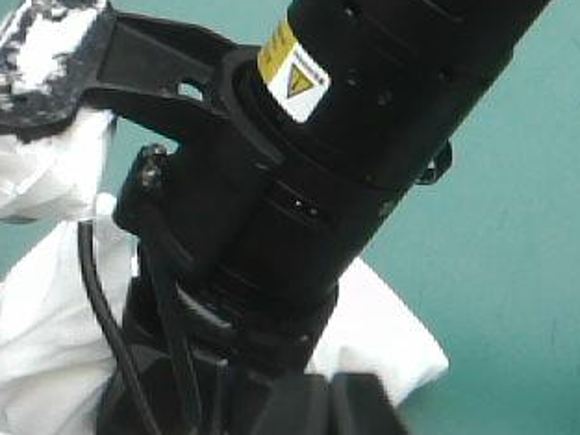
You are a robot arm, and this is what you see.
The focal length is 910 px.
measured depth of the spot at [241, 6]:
50.8 centimetres.
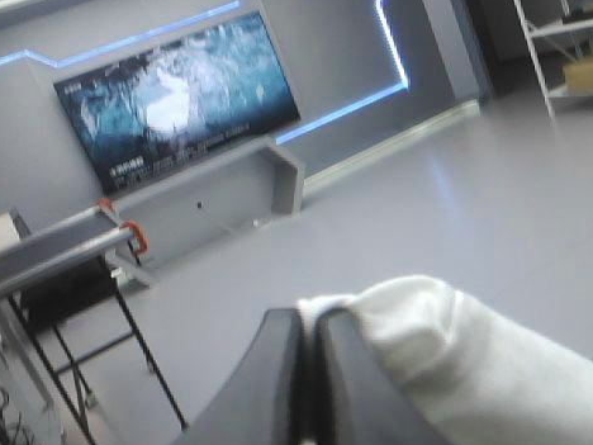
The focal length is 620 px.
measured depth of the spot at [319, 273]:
390.5 centimetres.
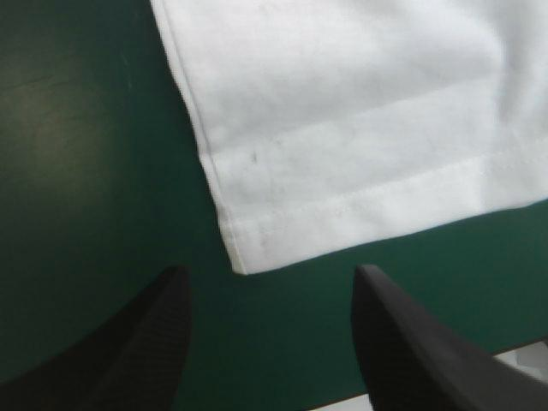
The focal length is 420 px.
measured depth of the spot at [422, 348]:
7.7 centimetres.
